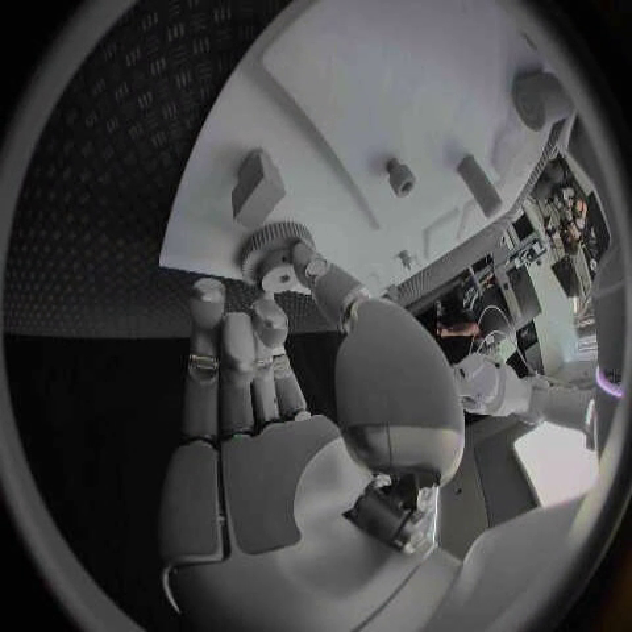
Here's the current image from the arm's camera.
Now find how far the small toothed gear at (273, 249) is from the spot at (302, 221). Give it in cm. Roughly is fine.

3 centimetres

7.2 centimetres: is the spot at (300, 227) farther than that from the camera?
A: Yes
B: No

A: Yes

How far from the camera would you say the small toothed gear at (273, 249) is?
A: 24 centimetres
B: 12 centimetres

B: 12 centimetres

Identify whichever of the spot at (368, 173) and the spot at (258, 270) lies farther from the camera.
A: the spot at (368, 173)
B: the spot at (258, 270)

B: the spot at (258, 270)

